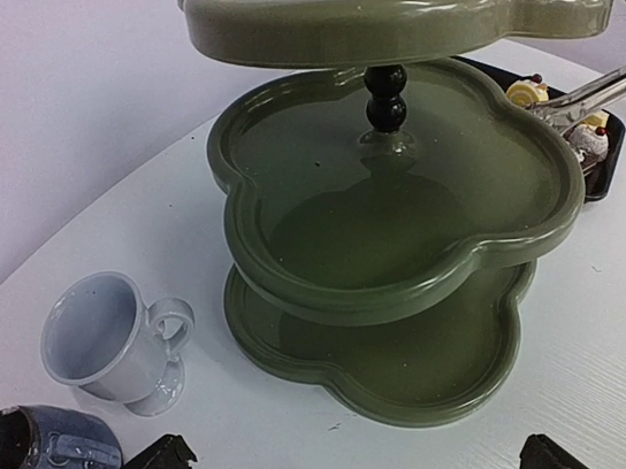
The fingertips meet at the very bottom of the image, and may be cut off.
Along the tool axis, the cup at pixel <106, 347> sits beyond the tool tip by 14.4 centimeters.
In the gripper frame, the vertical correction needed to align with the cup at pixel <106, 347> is 8.5 centimeters down.
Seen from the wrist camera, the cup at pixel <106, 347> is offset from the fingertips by 19.8 centimeters left.
